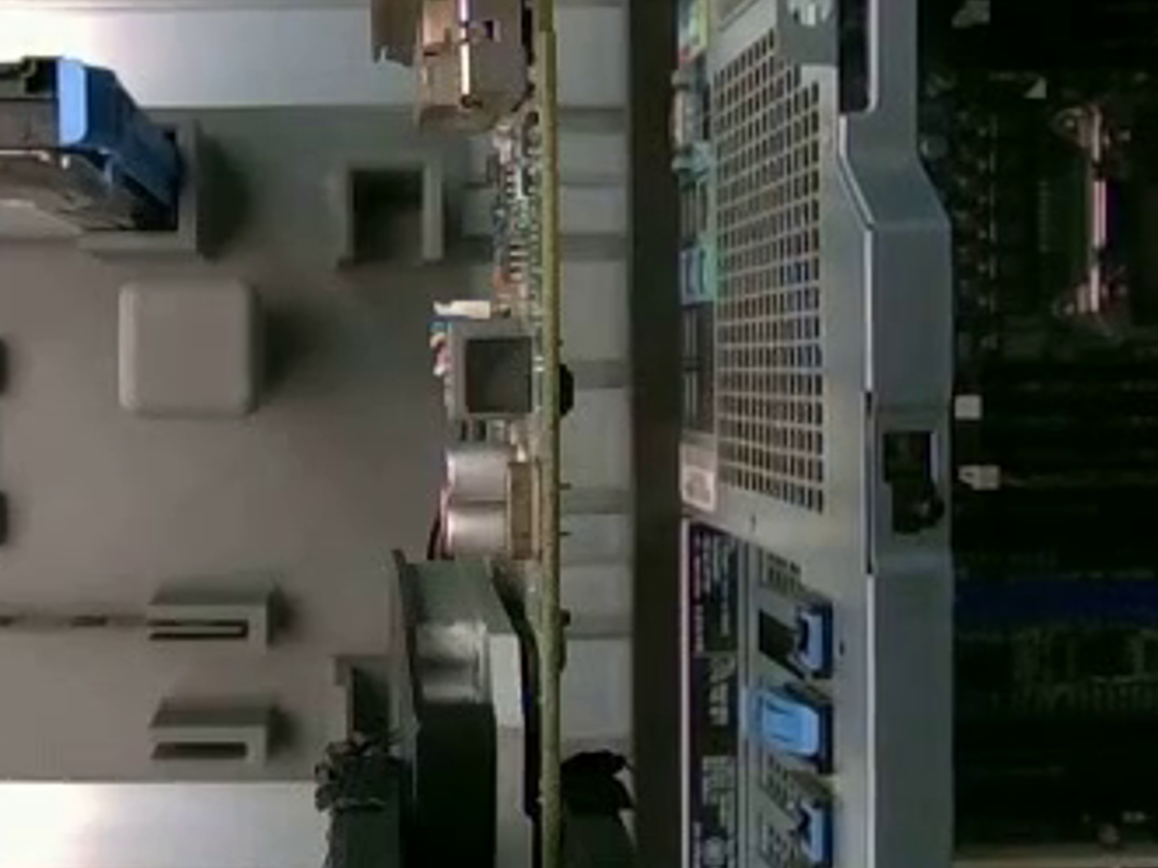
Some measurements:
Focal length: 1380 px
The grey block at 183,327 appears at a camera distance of 28.5 centimeters.
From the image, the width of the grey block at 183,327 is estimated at 2.8 centimeters.
